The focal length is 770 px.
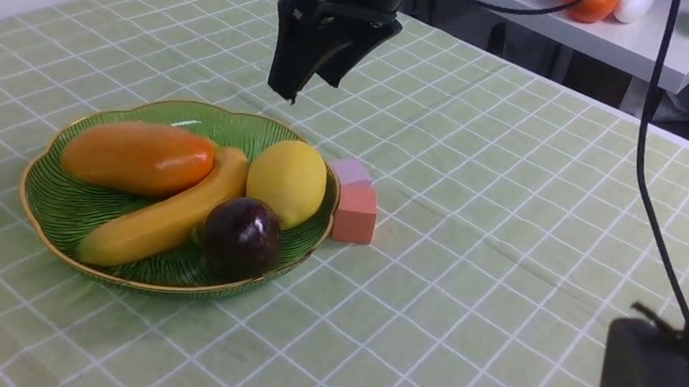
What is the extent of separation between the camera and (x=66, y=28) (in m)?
0.853

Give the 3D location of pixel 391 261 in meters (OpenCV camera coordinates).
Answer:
(0.039, 0.056, 0.639)

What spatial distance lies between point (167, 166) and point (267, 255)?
113 mm

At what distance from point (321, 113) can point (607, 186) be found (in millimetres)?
300

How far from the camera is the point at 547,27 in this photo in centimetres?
113.3

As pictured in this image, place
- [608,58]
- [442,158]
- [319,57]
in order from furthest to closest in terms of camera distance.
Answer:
1. [608,58]
2. [442,158]
3. [319,57]

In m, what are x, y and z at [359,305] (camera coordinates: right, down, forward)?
(0.012, 0.086, 0.595)

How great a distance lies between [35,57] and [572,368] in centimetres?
59.4

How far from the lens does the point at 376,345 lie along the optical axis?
1.857ft

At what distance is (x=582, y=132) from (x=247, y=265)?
0.458m

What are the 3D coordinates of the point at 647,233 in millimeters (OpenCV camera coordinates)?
(285, 38, 725)

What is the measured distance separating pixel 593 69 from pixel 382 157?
0.551 m

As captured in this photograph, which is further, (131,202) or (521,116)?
(521,116)

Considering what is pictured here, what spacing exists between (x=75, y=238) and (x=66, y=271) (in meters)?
0.028

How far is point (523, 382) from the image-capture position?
0.560m

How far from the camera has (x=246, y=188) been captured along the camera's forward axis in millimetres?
635

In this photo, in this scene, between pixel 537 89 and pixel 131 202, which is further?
pixel 537 89

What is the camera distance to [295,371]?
53.7cm

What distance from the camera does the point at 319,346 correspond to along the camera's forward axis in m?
0.558

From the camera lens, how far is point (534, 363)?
0.575m

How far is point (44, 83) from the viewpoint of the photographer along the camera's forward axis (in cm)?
76.3

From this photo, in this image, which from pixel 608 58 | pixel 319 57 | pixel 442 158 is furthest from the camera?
pixel 608 58

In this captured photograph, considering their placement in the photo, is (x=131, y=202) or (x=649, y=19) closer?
(x=131, y=202)
